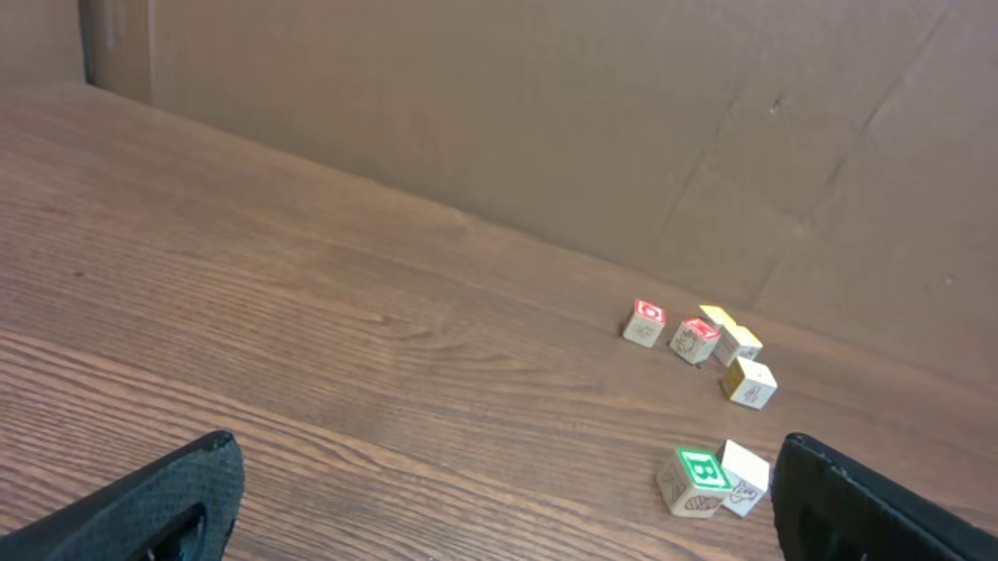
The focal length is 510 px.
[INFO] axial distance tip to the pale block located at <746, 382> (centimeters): 28.5
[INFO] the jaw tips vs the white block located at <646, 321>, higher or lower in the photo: lower
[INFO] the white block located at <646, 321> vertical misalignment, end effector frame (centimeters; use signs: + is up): -16.9
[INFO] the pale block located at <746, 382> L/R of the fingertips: right
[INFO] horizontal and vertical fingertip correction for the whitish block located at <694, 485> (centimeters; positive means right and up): 11.8, -17.4
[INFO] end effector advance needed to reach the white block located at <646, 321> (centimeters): 33.7
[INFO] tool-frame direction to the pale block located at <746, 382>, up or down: down
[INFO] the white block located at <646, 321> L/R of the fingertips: right
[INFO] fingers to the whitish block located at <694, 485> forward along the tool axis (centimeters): 15.0
